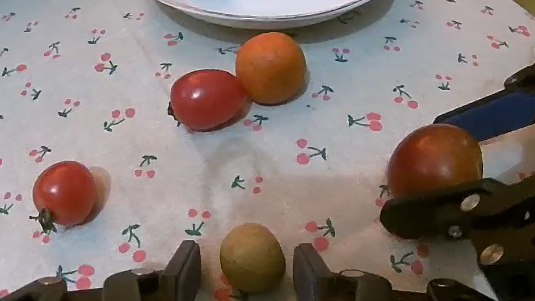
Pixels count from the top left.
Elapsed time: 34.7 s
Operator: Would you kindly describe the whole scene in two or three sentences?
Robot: Several small round items, including red tomatoes and an orange fruit, are spread over a white cloth with a cherry pattern. Part of a white dish is visible at the top, and black gripper parts reach in from the bottom and the right.
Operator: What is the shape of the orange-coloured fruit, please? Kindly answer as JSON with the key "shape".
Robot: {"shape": "round"}
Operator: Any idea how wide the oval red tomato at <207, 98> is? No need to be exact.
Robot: roughly 0.04 metres
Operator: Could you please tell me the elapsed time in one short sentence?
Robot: The elapsed time is 34.7 s.
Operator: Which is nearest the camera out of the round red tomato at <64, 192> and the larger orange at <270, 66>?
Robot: Going with the round red tomato.
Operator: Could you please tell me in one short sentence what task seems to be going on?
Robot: A robot or hand-held gripper appears to be picking up small fruits or tomatoes from a table.
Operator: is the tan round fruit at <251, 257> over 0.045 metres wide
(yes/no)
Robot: No
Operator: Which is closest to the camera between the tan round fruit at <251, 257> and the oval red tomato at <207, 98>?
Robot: The tan round fruit is in front.
